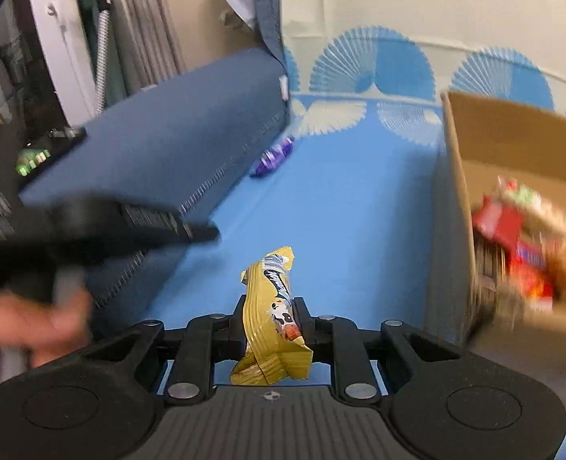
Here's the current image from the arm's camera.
> Now determine: the cardboard box at (456, 188) or the yellow snack bar at (274, 309), which is farther from the camera?
cardboard box
> Is the spot at pixel (356, 273) more in the foreground than the spot at pixel (296, 221)?
yes
> Given the spot at pixel (319, 283) and the spot at pixel (14, 229), return the one farther from the camera.
spot at pixel (319, 283)
> distance camera the spot at pixel (118, 123)
(Unit: cm) Number only.
29
> The spot at pixel (40, 62) vs the spot at pixel (511, 159): is the first one nearer the camera?
no
